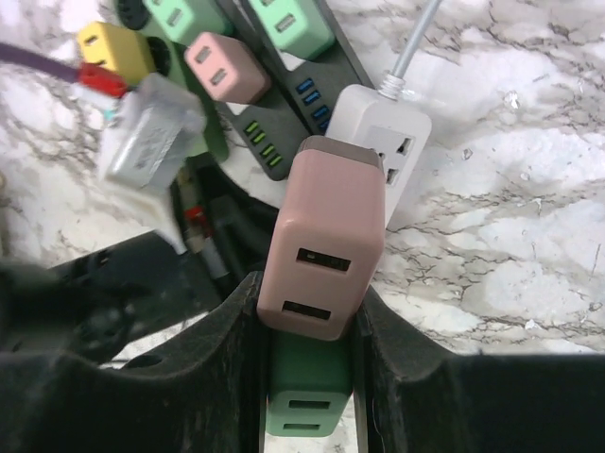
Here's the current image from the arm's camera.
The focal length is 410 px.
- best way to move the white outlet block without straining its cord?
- Grip the body, not the cord.
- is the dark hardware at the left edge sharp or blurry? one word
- Blurry
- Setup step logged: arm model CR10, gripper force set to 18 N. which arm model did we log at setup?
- The logged arm model was CR10.
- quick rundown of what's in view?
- A dark gripper is in the foreground, with a pinkish block with two slots and a green slotted piece between its jaws. Behind it are a white outlet block on a cord and dark strips with green, pink and yellow blocks, all on a marble-patterned surface. More dark hardware and a pale piece with a red part and a purple cable are on the left.
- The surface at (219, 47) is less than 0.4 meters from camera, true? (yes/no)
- Yes
